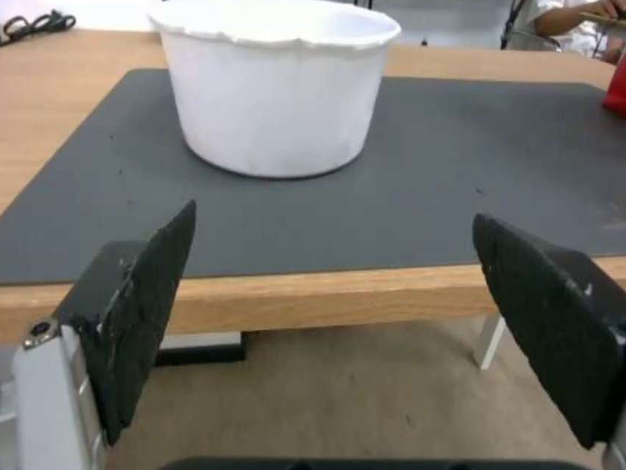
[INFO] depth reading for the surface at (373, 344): 129.6 cm
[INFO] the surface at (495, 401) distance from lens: 116.6 cm
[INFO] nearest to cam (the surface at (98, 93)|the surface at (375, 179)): the surface at (375, 179)
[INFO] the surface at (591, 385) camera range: 8.0 cm
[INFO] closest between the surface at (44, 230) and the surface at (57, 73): the surface at (44, 230)
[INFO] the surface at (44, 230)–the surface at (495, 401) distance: 126.7 cm
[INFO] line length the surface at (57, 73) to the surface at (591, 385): 65.0 cm
